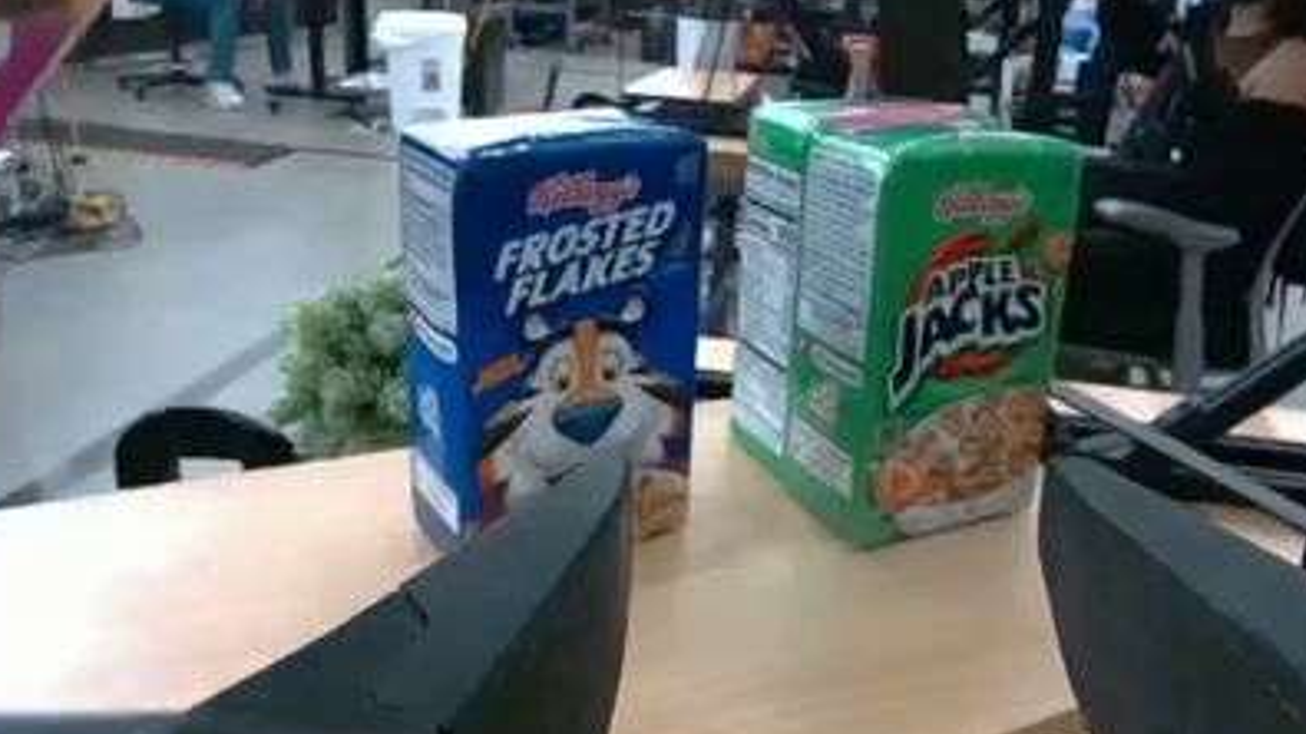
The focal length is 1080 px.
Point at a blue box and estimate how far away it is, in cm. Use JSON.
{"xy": [553, 200], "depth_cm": 27.1}
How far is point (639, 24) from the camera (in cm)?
521.1
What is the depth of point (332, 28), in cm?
557.2
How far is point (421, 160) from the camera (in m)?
0.271
